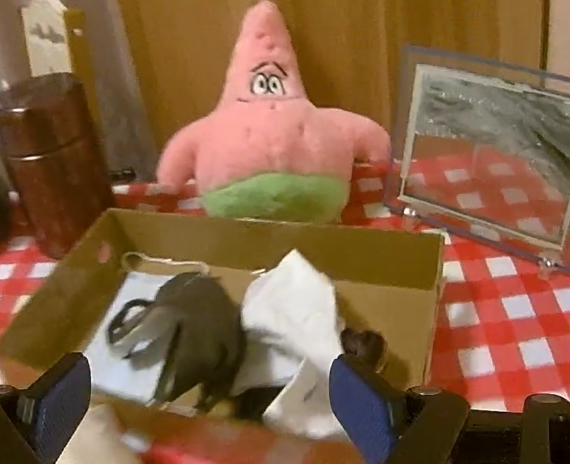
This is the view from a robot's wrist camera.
**Which is further off, pixel (256,309) or pixel (372,37)?**
pixel (372,37)

**How far away does pixel (388,215) sit from the point where this was shot, in millimeters?**
590mm

**Pixel (256,309) and pixel (388,215): distance, in millimeters?**
229mm

**Find the real distance, not the image one, between pixel (452,250) and pixel (82,198). Report lengths in millimeters.**
393mm

**Pixel (543,49) is it farther from camera than pixel (85,253)? Return a boolean.**
true

**Tell me the distance between pixel (372,37) and pixel (85,253). Report lengths in millimeters.**
392mm

